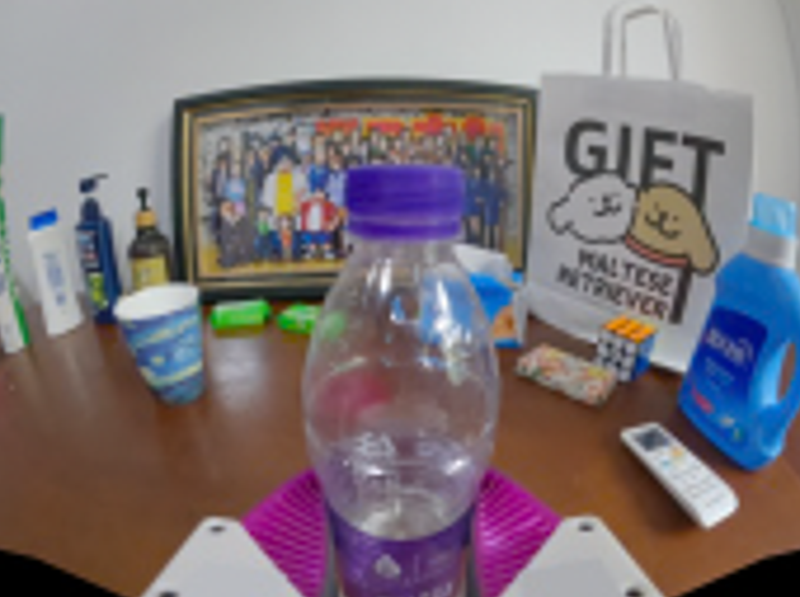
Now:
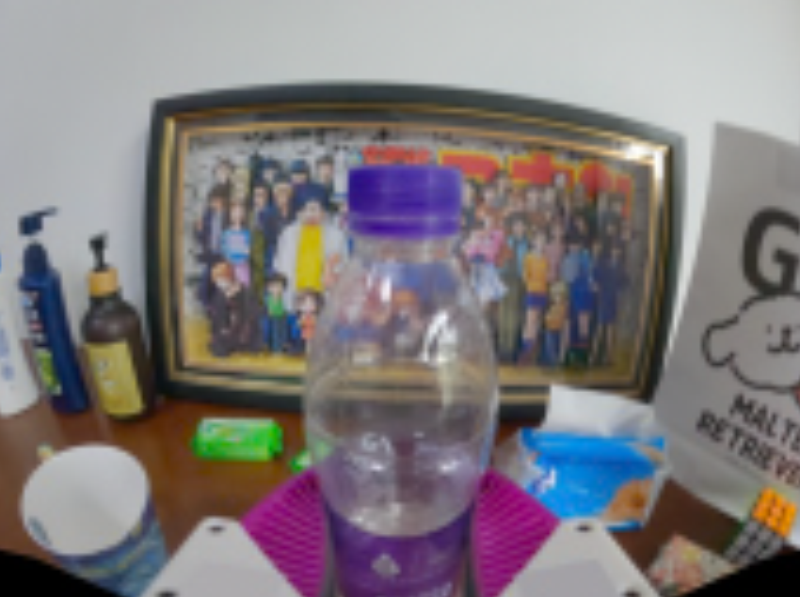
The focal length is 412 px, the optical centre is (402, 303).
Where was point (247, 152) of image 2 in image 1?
[239, 130]
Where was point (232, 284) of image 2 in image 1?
[234, 215]
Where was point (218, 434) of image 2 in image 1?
[228, 310]
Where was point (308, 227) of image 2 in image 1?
[282, 174]
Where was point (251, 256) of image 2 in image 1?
[246, 196]
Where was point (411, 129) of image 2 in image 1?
[345, 107]
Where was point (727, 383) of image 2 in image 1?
[570, 243]
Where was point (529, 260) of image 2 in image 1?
hidden
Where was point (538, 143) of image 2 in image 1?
[431, 107]
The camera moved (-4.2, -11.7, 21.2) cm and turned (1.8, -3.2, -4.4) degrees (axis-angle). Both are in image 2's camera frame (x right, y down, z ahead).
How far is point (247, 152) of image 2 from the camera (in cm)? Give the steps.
Match in image 1: (239, 130)
Lens distortion: too large to triangulate
Depth ≈ 38.7 cm
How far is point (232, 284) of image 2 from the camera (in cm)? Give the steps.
Match in image 1: (234, 215)
Lens distortion: too large to triangulate
Depth ≈ 40.9 cm
